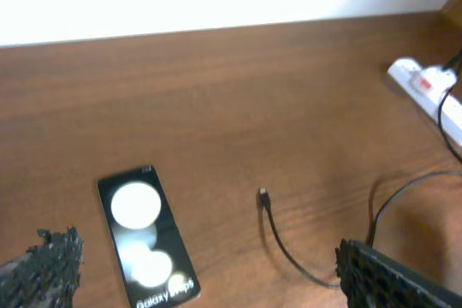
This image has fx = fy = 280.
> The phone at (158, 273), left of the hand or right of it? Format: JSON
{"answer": "left"}
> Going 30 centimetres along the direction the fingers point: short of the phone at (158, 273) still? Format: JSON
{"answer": false}
